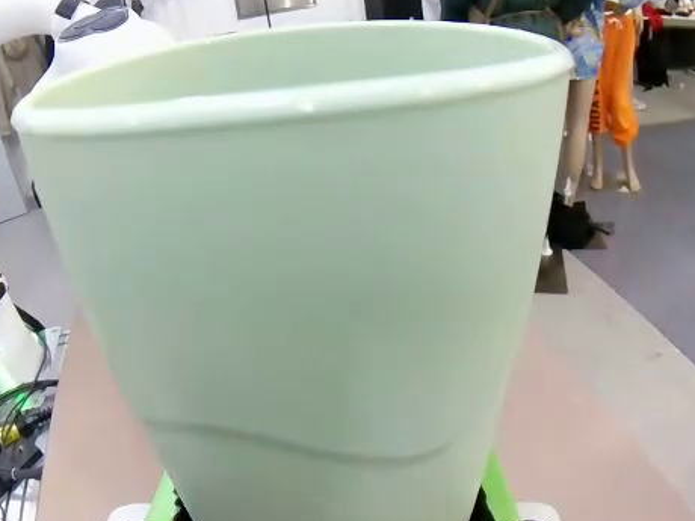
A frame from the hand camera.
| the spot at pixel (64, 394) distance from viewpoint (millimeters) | 617 |
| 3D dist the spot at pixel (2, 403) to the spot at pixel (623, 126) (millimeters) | 2795 |
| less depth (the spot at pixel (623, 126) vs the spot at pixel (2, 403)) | spot at pixel (2, 403) |
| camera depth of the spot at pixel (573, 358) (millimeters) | 1698 |
